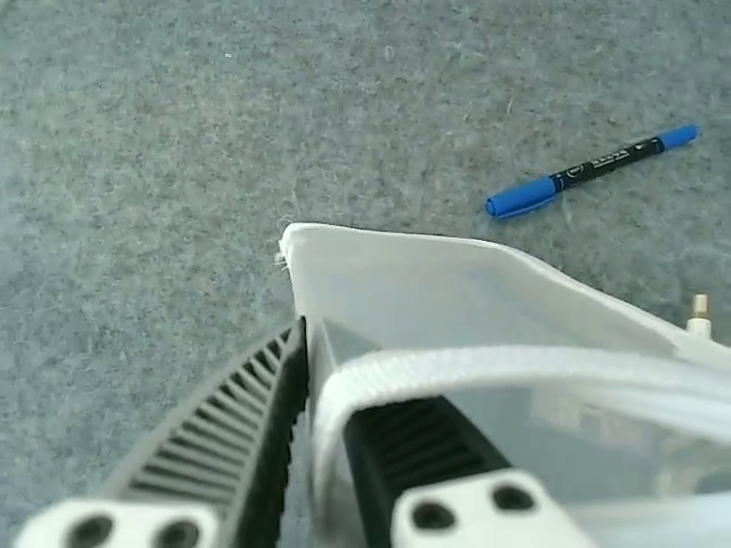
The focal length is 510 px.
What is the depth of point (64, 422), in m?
0.257
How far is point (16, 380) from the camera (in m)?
0.263
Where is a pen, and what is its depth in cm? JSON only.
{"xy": [523, 199], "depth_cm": 28.5}
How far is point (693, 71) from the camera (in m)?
0.310
